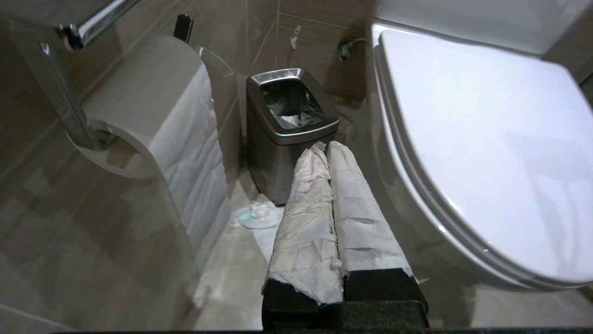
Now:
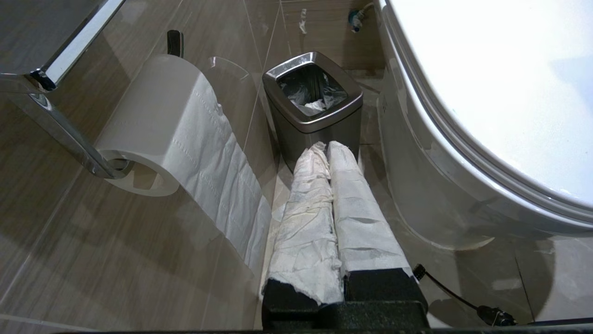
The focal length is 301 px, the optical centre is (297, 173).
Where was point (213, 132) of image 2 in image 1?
[201, 125]
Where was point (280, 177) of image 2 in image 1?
[241, 182]
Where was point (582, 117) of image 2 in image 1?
[522, 186]
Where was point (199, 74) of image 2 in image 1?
[201, 64]
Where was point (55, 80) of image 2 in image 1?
[84, 41]
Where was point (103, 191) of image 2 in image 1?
[66, 159]
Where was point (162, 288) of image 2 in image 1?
[100, 274]
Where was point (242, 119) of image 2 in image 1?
[218, 116]
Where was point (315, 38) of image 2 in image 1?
[303, 55]
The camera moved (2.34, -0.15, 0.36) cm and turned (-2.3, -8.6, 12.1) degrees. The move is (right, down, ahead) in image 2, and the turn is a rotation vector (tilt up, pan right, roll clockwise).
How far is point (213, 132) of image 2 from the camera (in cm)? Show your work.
Match in image 1: (201, 125)
Lens distortion: small
Corrected for the turn = (201, 125) rotated by (2.3, 8.6, -12.1) degrees = (239, 131)
Parallax in x = 239 - 213 = 26 px
Pixels from centre = 239 - 297 = -58 px
Depth = (focal length * move right - pixels from centre * move ahead) / parallax = (301 * 2.34 - (-58) * 0.36) / 26 = (704.34 - (-20.88)) / 26 = 725.22 / 26 = 27.9 cm
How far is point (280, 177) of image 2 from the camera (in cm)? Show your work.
Match in image 1: (241, 182)
Lens distortion: small
Corrected for the turn = (241, 182) rotated by (2.3, 8.6, -12.1) degrees = (288, 177)
Parallax in x = 288 - 280 = 8 px, too small to triangulate
Estimated depth ≈ 95.9 cm
